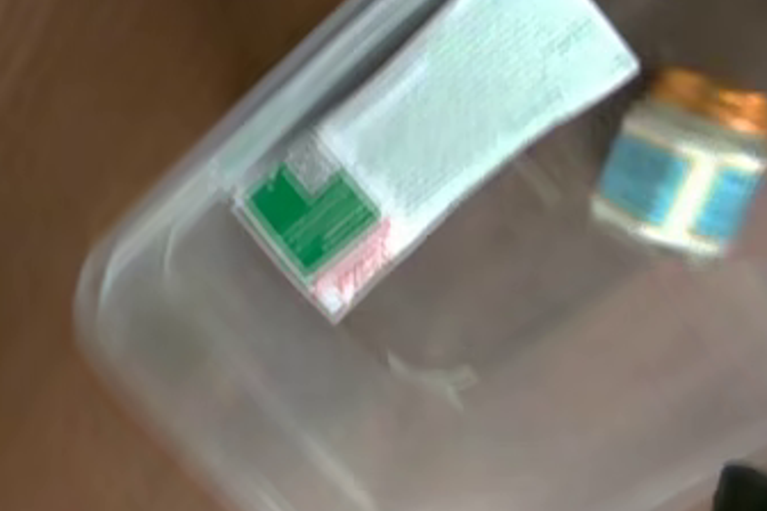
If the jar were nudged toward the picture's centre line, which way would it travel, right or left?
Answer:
left
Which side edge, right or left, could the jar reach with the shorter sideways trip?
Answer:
right
